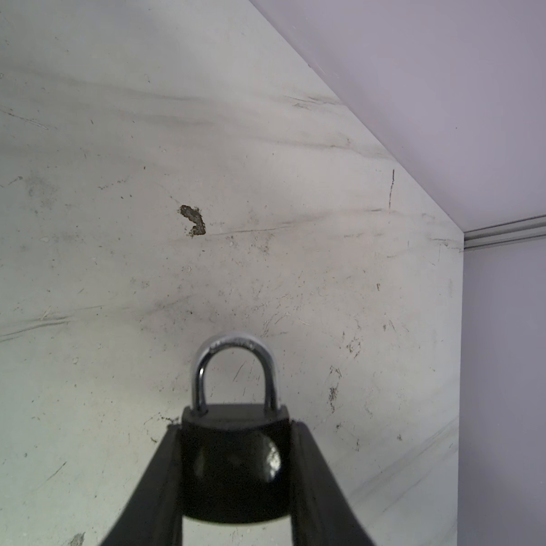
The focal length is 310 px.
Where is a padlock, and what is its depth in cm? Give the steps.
Pixel: (235, 437)
Edge pixels: (181, 428), (290, 428)
Span in the image = 290 - 181 = 109 px
Physical span ~ 3.1 cm
Depth = focal length * physical span / span in the image = 310 * 3.1 / 109 = 8.8 cm
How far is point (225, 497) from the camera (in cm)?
8.4
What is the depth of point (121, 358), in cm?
23.9
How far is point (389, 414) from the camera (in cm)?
42.9
